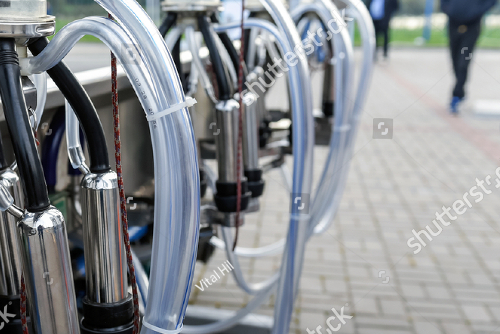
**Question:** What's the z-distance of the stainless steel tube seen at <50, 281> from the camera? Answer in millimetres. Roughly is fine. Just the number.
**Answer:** 970

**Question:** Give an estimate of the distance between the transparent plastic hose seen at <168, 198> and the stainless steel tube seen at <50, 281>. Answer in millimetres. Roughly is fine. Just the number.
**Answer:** 151

